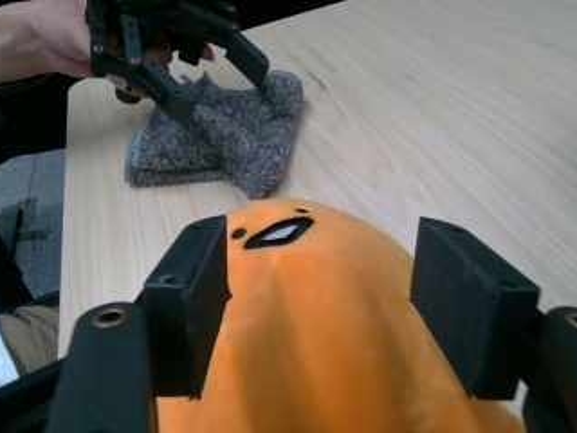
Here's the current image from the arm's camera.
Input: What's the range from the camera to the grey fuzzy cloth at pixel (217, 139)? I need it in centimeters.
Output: 30.7 cm or so.
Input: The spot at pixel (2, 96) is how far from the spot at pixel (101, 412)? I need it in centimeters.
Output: It comes to 41.2 cm.
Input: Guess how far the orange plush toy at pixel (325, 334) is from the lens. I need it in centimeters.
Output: It's about 11.0 cm away.
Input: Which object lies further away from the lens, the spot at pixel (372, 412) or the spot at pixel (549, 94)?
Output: Looks like the spot at pixel (549, 94).
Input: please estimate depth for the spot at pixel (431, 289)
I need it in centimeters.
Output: Approximately 9.2 cm.
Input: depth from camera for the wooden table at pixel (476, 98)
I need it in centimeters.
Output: I'd say 35.5 cm.
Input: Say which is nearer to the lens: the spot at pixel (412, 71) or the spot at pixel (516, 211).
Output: The spot at pixel (516, 211) sits closer.
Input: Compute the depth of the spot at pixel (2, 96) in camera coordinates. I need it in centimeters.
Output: Depth: 35.4 cm.
